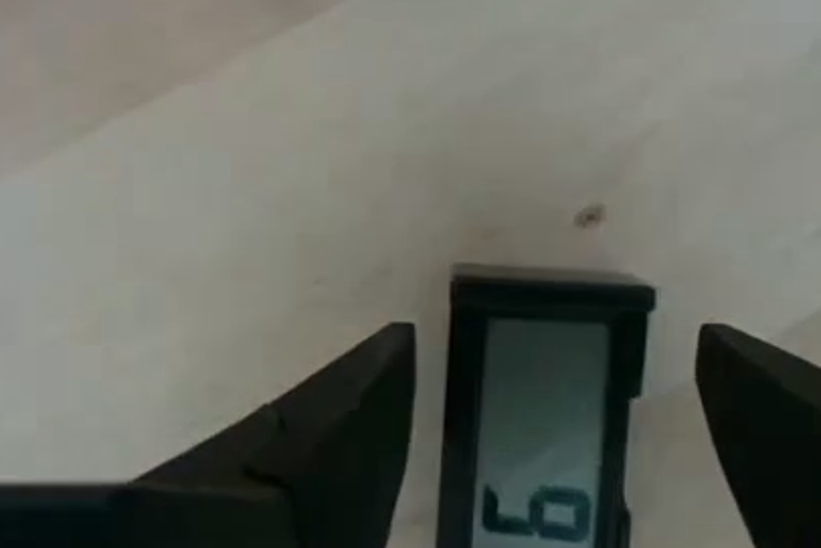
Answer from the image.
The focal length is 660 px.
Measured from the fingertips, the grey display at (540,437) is 1.5 centimetres away.
